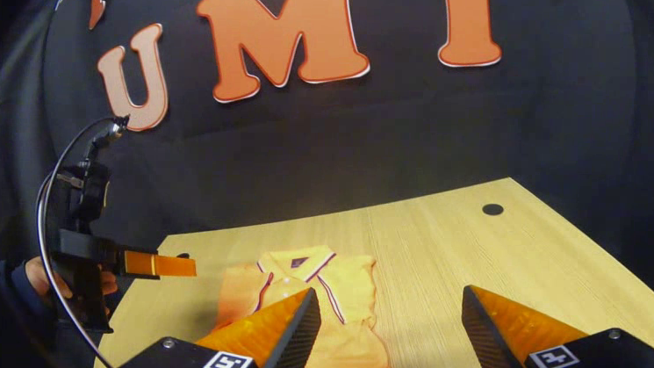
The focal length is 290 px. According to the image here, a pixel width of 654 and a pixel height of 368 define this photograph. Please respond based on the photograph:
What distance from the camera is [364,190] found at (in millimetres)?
715

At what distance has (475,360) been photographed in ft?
0.837

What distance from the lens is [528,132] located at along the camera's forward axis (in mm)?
594

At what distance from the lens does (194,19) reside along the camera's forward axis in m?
0.471

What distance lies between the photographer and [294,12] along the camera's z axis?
46.8 centimetres

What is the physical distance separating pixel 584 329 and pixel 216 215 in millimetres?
876

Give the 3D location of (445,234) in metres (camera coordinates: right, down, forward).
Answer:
(0.244, 0.122, 0.545)

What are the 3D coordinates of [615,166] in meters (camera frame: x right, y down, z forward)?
(0.881, -0.055, 0.526)

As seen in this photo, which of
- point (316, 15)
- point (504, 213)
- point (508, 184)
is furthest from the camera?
point (508, 184)

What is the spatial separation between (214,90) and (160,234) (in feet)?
1.923

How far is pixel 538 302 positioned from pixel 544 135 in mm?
546

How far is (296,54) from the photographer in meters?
0.521

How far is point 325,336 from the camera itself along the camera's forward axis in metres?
0.362

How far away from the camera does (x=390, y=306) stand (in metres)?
0.402

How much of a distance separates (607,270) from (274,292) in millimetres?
599

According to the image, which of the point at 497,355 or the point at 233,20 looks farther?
the point at 233,20

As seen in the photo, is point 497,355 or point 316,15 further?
point 316,15

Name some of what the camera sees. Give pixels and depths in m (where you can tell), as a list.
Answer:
- cable (42, 205)
- tabletop (522, 264): 0.384 m
